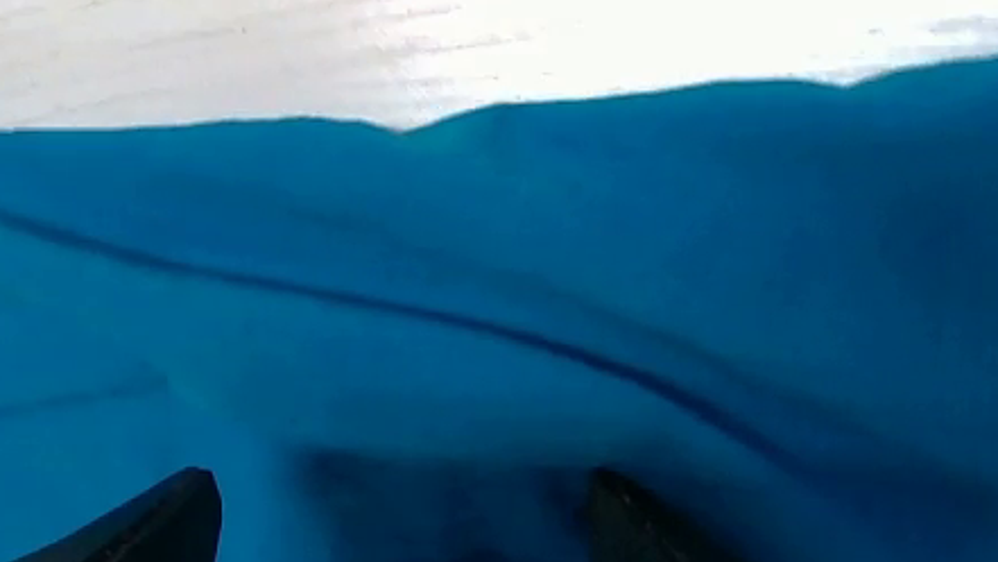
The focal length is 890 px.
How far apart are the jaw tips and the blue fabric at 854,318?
My estimate: 75 millimeters.

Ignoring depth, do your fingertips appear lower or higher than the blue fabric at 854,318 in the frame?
The fingertips are lower in the frame.

